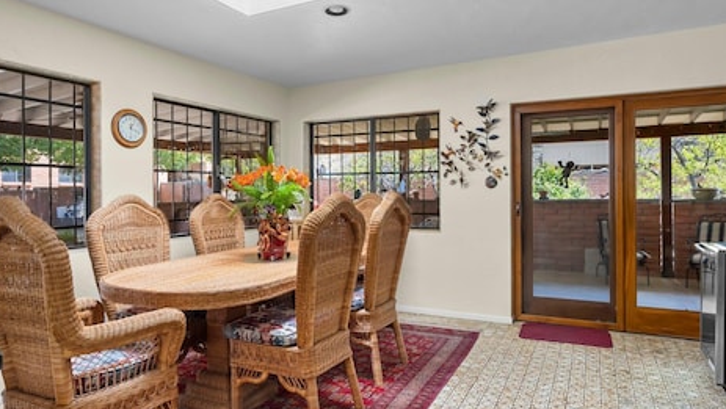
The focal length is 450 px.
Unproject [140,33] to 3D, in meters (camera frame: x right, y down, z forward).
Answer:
(-1.62, -1.25, 3.36)

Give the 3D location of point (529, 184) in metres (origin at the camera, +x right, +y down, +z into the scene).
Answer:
(1.50, -0.19, 4.02)

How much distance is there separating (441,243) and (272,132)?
2.26 m

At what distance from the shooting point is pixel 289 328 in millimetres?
2222

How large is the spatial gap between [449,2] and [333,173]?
2.56m

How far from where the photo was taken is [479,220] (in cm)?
411

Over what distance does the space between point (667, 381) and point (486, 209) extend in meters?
1.86

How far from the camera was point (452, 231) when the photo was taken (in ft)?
13.9

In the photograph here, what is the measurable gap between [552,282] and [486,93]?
1.80 m

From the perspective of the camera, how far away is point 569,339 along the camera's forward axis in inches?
139

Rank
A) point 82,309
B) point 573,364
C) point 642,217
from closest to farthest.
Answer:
1. point 82,309
2. point 573,364
3. point 642,217

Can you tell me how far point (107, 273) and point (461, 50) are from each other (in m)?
3.06

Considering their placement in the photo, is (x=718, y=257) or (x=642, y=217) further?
(x=642, y=217)

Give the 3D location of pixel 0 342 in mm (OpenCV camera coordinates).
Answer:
(-1285, 489, 1684)

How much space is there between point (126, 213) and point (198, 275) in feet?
2.87

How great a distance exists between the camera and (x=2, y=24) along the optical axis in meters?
2.74

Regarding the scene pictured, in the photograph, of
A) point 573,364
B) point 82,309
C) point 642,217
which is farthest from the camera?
point 642,217

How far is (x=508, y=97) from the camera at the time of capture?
394 centimetres

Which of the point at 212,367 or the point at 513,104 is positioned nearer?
the point at 212,367

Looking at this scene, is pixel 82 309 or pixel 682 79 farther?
pixel 682 79

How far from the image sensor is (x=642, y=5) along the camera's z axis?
2813 millimetres

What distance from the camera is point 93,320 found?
7.80ft

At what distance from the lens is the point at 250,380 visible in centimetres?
223
